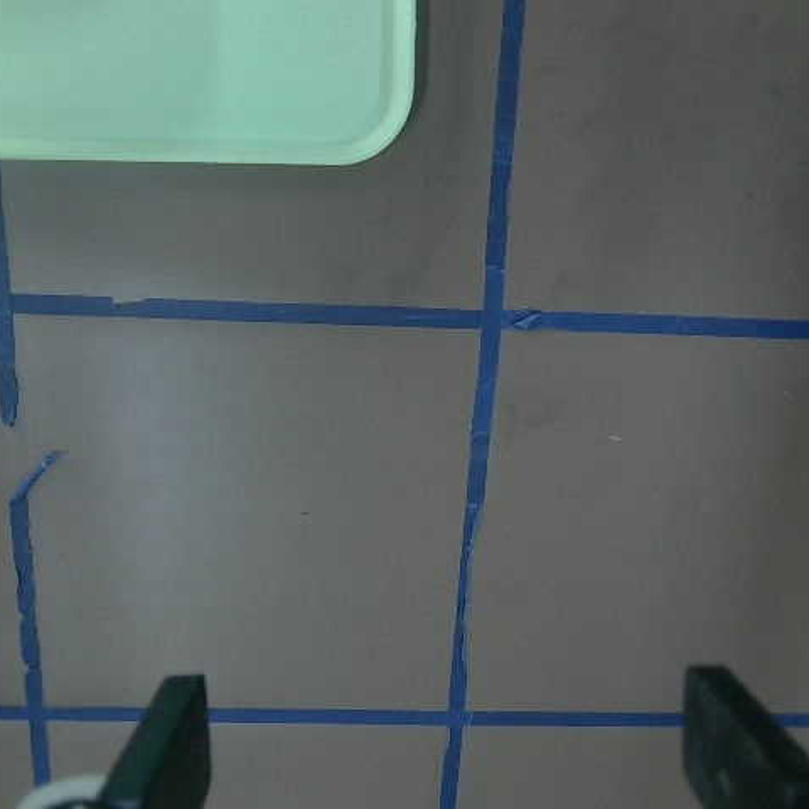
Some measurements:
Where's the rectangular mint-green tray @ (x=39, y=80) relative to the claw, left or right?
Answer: left
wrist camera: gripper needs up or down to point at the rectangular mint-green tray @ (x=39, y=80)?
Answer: up
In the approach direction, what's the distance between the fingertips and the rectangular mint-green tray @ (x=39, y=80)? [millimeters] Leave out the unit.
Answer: 209
